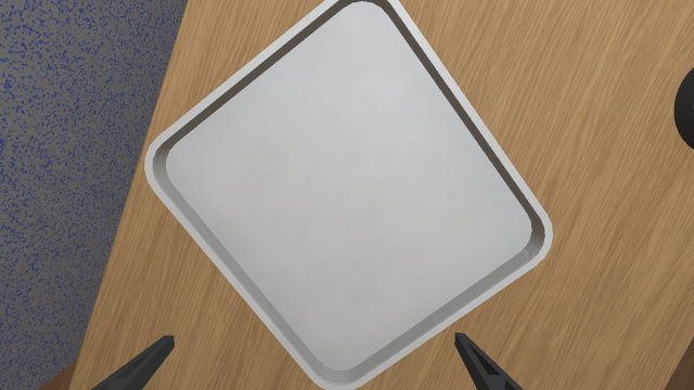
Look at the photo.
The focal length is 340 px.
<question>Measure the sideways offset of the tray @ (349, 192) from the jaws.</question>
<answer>0.6 inches right</answer>
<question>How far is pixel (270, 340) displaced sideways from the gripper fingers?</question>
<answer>2.4 inches left</answer>
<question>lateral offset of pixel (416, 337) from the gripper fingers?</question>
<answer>2.9 inches right</answer>
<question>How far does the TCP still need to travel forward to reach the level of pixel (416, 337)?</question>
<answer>6.8 inches</answer>
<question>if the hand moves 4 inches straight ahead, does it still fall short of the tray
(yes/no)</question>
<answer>yes</answer>
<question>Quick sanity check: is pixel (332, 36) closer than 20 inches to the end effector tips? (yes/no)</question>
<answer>yes</answer>
